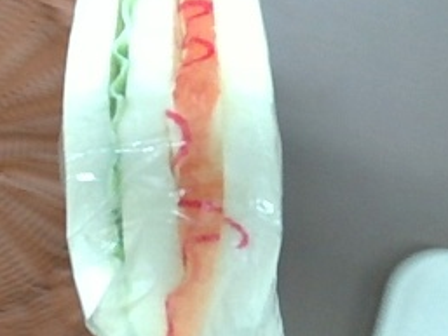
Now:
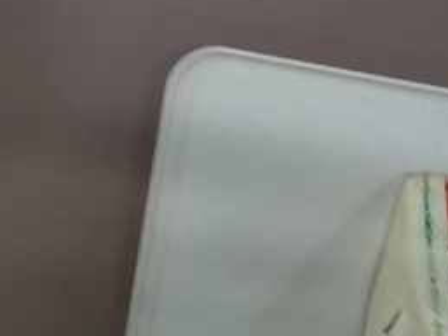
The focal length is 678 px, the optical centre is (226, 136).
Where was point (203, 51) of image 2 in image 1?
[427, 249]
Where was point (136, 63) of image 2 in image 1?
[354, 256]
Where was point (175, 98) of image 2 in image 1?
[392, 294]
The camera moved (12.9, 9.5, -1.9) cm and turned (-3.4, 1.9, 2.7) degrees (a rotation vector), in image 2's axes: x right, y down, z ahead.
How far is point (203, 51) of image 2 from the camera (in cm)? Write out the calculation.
Same point in image 1: (427, 249)
Lens distortion: small
With the camera's turn undone = (427, 249) rotated by (3.4, -1.9, -2.7) degrees = (405, 198)
Disparity in x = 405 - 203 = 202 px
Pixels from centre = 405 - 226 = 179 px
Depth = (focal length * move right - pixels from centre * move ahead) / disparity = (678 * 12.9 - 179 * (-1.9)) / 202 = (8746.2 - (-340.1)) / 202 = 9086.3 / 202 = 45.0 cm
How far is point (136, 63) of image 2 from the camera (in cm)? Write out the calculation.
Same point in image 1: (354, 256)
Lens distortion: small
With the camera's turn undone = (354, 256) rotated by (3.4, -1.9, -2.7) degrees = (334, 209)
Disparity in x = 334 - 136 = 198 px
Pixels from centre = 334 - 226 = 108 px
Depth = (focal length * move right - pixels from centre * move ahead) / disparity = (678 * 12.9 - 108 * (-1.9)) / 198 = (8746.2 - (-205.2)) / 198 = 8951.4 / 198 = 45.2 cm
